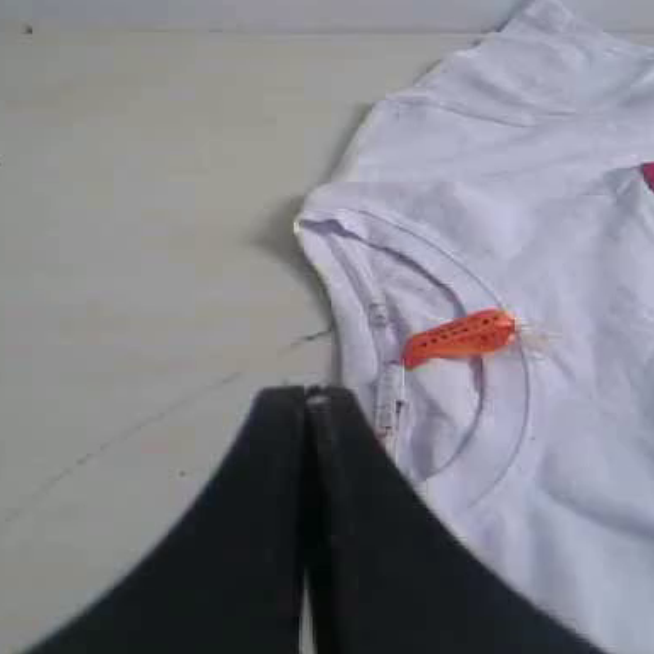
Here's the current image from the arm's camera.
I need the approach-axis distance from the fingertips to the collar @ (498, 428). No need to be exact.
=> 7 in
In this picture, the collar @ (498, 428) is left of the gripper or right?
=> right
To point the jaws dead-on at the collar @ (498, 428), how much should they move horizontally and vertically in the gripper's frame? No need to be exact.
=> 3 in right / 5 in down
